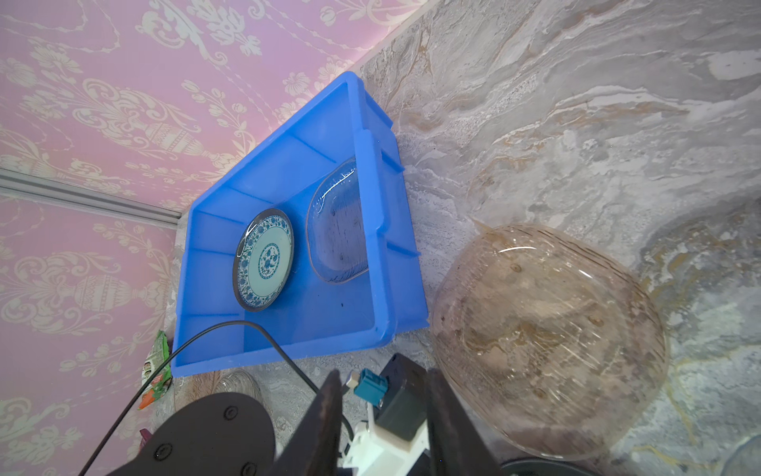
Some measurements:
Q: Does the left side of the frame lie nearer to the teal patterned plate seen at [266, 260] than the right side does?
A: yes
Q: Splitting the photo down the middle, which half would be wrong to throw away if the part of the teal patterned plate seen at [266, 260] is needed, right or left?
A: left
